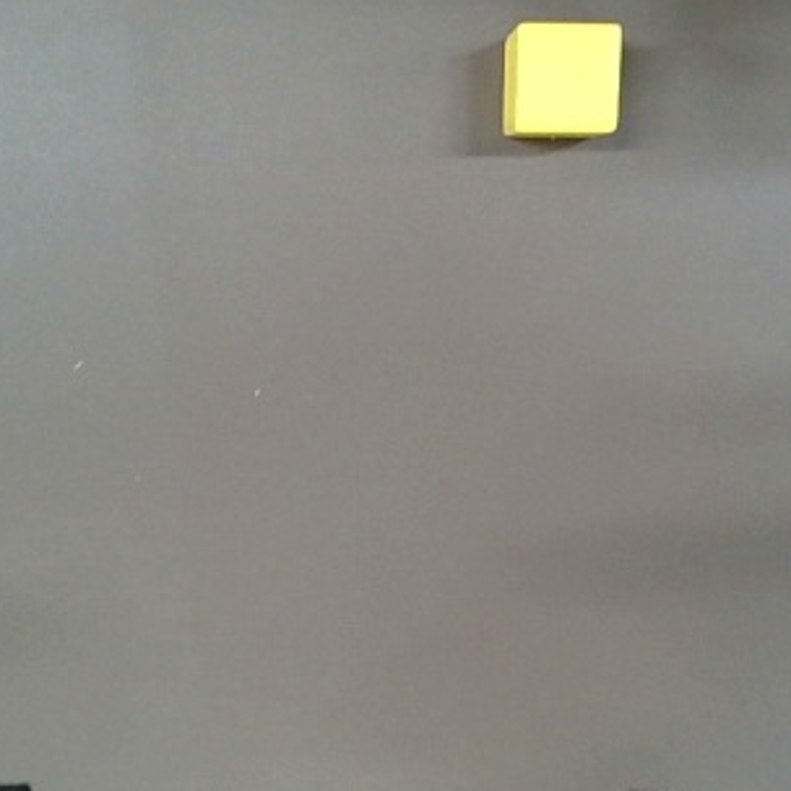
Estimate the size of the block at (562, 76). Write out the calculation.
Actual size ≈ 5.1 cm
Edge pixels: (560, 135), (564, 23)
Size in the image = √((564 − 560)² + (135 − 23)²) = 112 px
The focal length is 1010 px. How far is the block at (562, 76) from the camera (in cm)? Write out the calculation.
Depth = focal length × actual size ÷ size in the image = 1010 × 5.1 ÷ 112 = 46.0 cm
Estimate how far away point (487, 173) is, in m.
0.537
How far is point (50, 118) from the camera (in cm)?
52.4
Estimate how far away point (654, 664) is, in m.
0.611
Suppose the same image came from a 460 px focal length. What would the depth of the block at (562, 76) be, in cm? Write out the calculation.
Depth = focal length × actual size ÷ size in the image = 460 × 5.1 ÷ 112 = 20.9 cm
